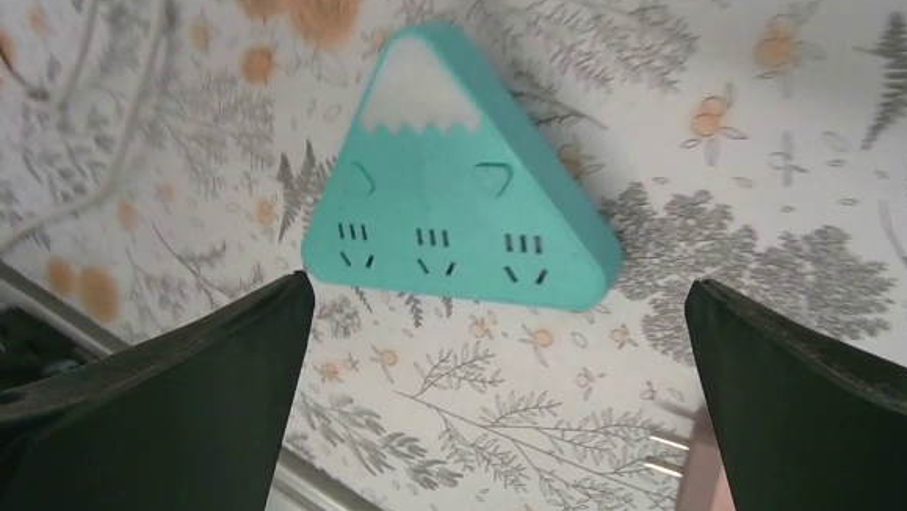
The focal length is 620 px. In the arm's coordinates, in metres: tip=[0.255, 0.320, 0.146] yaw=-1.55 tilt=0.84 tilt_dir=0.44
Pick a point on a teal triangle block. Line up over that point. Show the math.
Teal triangle block: pixel (450, 199)
Going straight down, the gripper lands at: (627, 225)
Offset right in the picture ≈ -0.065 m
Offset up in the picture ≈ 0.011 m
Picture right, in the arm's axes = (cos(yaw), sin(yaw)) = (cos(-1.55), sin(-1.55)) = (0.021, -1.000)
Picture up, in the arm's axes = (-sin(yaw), cos(yaw)) = (1.000, 0.021)
Move = offset right × picture right + offset up × picture up = -0.065 × (0.021, -1.000) + 0.011 × (1.000, 0.021) = (0.010, 0.065) m
New position = tip + move = (0.255, 0.320) + (0.010, 0.065) = (0.265, 0.385) m
Distance to move = √(0.010² + 0.065²) = 0.066 m
Already lined up (within 0.02 m)? 0.066 ≥ 0.02, so no
